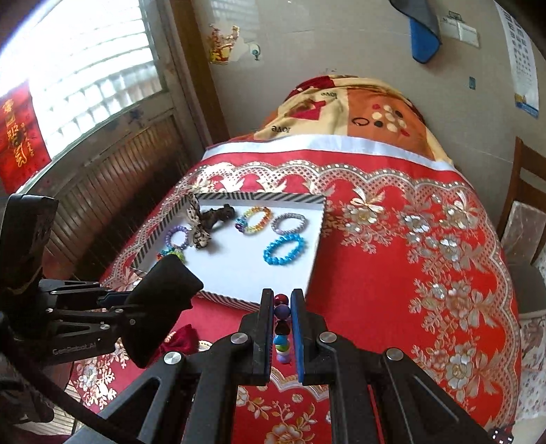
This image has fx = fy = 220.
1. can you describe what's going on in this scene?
a gripper is reaching over a table with a red floral cloth, where a white tray holds several beaded bracelets and a patterned scrunchie-like loop. a folded orange and red patterned cloth sits at the far end of the table. there's a chair off to the right and a bright window at the upper left.
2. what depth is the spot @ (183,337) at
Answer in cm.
It's roughly 25.5 cm from the lens.
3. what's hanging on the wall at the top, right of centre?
it's a piece of blue and dark grey fabric, hanging down from the top edge of the picture.
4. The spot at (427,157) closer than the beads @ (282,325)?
no
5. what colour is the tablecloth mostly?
it's mostly red, with a pale floral pattern on it.
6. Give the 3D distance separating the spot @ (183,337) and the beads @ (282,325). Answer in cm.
It's about 22.3 cm.
